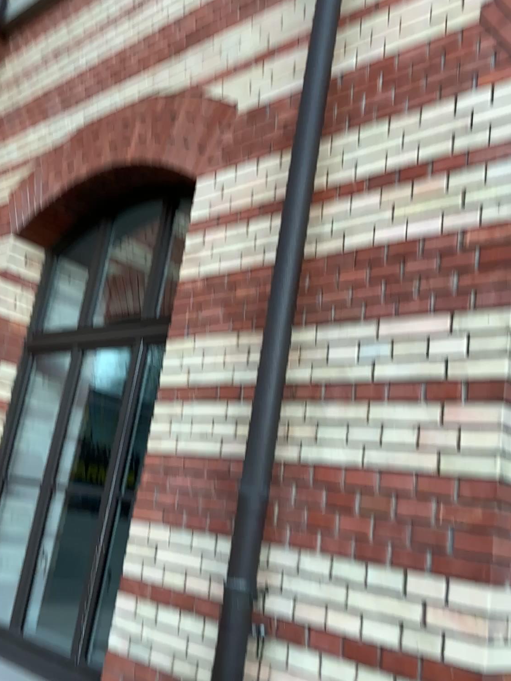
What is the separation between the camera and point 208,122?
3.54m

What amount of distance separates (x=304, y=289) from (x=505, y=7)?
3.85ft

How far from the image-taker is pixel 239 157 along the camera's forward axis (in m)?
3.28

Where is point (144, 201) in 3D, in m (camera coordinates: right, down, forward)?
(-0.63, -0.78, 4.07)

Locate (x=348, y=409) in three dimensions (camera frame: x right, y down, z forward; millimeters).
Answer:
(310, 230, 2406)

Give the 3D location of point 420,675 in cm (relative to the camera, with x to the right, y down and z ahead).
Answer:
(45, 91, 194)

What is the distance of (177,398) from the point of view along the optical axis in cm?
303

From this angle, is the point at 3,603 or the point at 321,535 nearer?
the point at 321,535

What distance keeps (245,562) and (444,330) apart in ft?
3.16

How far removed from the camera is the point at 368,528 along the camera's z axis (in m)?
2.22

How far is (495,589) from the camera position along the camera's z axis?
1941 millimetres

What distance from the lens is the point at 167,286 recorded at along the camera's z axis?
12.4 feet

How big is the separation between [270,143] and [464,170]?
1.01 m

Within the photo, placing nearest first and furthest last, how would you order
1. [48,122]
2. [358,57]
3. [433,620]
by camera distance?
1. [433,620]
2. [358,57]
3. [48,122]

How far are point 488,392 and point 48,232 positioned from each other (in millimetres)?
3220

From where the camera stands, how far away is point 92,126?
14.4 ft

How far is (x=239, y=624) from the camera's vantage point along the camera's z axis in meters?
2.34

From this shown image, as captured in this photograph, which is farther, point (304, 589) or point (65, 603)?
point (65, 603)

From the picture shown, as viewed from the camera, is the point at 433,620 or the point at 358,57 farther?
the point at 358,57

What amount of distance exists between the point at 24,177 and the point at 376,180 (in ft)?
9.72

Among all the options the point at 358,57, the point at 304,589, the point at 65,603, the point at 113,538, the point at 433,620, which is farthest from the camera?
the point at 65,603

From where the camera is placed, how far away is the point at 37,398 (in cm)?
463

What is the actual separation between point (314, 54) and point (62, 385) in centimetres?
243
